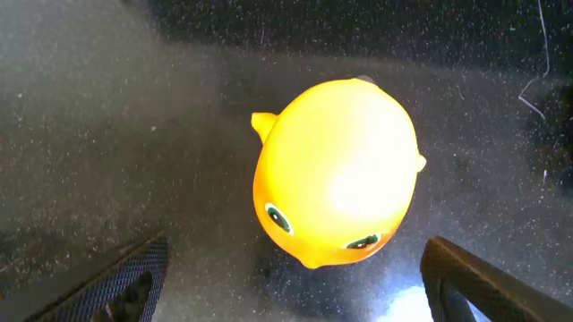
- sensor-to-toy @ [340, 182] distance: 9 cm
- true width of the toy @ [340, 182]: 6 cm
